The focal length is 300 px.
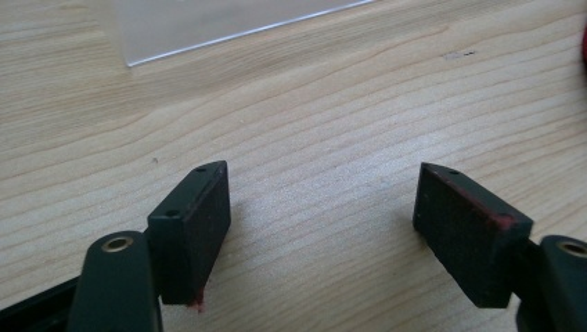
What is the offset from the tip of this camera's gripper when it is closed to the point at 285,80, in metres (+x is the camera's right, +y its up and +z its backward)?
(-0.013, 0.046, -0.026)

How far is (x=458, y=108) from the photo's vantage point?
0.131 meters

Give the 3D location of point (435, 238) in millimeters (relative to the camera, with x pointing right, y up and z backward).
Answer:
(39, -20, -82)

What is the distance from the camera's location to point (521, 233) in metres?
0.061

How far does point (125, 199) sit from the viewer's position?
10.9 cm

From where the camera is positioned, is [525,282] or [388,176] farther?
[388,176]

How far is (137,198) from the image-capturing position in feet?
0.359

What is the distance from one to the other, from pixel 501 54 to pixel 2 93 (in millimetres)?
237

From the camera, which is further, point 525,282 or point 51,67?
point 51,67

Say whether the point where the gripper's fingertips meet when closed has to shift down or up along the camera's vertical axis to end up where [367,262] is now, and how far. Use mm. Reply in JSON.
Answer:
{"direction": "down", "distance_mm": 26}

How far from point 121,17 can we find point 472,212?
0.603ft

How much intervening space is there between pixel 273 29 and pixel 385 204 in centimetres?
10.8

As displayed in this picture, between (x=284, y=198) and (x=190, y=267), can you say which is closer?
(x=190, y=267)

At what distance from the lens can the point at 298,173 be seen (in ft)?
0.376

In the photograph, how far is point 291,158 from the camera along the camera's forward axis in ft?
0.387

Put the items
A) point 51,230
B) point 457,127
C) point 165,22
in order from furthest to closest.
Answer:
point 165,22
point 457,127
point 51,230

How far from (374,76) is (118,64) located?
0.404 ft

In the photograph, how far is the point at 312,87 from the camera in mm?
136

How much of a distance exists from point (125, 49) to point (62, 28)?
4.2cm

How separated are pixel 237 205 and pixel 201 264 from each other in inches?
1.63

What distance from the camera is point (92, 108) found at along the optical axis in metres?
0.130

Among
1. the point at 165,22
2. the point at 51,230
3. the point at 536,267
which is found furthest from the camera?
the point at 165,22

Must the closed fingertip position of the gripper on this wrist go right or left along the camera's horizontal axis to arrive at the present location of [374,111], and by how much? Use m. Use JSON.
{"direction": "right", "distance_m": 0.025}

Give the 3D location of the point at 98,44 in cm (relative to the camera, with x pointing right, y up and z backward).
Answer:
(-10.0, 6.3, -15.0)

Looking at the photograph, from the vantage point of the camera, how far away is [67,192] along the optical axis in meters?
0.110

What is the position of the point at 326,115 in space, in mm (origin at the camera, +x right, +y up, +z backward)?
(13, 22, -129)

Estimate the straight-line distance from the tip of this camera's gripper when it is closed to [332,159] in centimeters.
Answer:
1.2
